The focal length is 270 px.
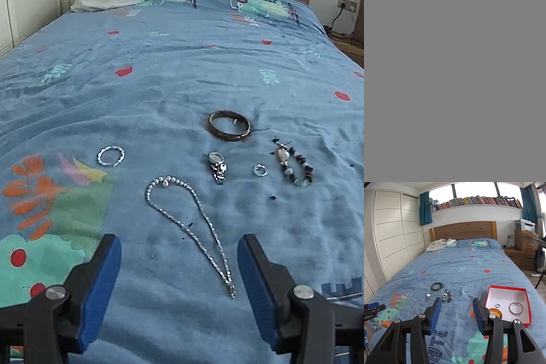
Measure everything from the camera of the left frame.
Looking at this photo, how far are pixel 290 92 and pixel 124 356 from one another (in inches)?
23.32

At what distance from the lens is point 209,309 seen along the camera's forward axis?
248 millimetres

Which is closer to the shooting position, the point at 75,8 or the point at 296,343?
the point at 296,343

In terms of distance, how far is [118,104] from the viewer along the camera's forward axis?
0.48 metres

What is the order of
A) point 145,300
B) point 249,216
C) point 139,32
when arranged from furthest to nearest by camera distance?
point 139,32 → point 249,216 → point 145,300

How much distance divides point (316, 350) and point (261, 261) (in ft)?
0.15

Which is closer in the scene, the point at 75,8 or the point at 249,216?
the point at 249,216

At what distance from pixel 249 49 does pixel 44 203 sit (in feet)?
2.40

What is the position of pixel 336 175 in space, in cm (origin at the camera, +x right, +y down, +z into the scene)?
(23.9, -0.8, 37.6)

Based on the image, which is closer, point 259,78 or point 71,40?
point 259,78

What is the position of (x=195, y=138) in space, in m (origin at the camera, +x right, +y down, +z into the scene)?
(0.021, -0.068, 0.422)

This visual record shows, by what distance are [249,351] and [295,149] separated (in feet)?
1.03

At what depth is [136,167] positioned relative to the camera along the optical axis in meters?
0.38

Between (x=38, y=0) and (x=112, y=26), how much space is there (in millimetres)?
1006

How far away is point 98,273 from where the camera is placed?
0.296 ft

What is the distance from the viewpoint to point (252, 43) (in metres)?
0.82

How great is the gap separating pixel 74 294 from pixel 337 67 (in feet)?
3.26

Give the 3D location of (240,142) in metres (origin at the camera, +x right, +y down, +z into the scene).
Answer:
(0.093, -0.062, 0.423)

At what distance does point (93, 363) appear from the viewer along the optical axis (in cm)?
20.3

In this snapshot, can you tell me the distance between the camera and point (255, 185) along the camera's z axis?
0.36 metres

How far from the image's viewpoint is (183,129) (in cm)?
43.0

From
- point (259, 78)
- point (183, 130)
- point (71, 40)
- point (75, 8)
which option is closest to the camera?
point (183, 130)

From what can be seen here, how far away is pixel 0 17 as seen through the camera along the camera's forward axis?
3.313 feet
